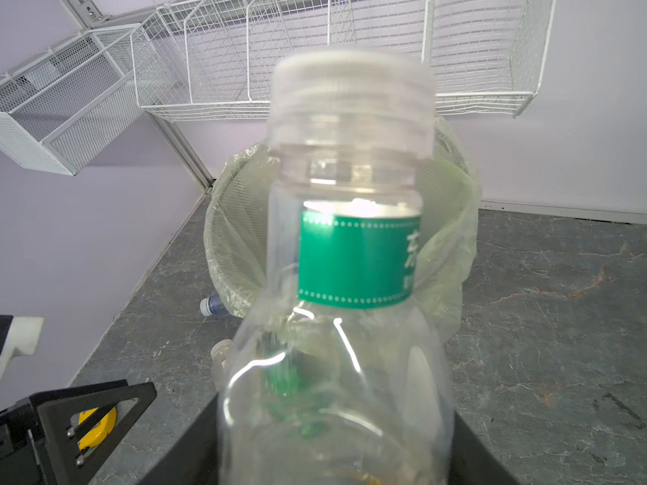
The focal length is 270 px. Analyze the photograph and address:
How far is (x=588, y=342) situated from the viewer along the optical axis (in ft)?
1.272

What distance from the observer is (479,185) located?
21.1cm

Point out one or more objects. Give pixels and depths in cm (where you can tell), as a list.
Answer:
- bin (229, 235): 29.9 cm
- clear plastic bottle (354, 260)

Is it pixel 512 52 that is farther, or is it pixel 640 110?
pixel 640 110

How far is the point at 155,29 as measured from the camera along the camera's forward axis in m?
0.495

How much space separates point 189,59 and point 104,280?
485mm

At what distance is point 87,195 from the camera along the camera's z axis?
58.4 centimetres

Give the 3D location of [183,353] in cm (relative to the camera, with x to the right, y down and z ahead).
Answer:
(-26.9, 20.0, 53.4)

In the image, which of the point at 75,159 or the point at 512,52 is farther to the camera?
the point at 75,159

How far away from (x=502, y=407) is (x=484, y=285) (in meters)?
0.170

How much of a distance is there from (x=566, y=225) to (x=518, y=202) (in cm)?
9.0

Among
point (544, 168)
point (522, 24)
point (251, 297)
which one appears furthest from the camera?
point (544, 168)

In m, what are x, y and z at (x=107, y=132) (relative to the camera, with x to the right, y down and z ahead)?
(-0.368, -0.176, 0.464)

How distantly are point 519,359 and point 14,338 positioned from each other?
576mm

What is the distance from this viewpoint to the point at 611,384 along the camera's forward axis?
1.174 ft

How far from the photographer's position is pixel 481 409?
0.377 metres

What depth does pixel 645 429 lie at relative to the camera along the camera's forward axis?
12.95 inches

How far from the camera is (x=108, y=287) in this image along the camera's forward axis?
0.630 m
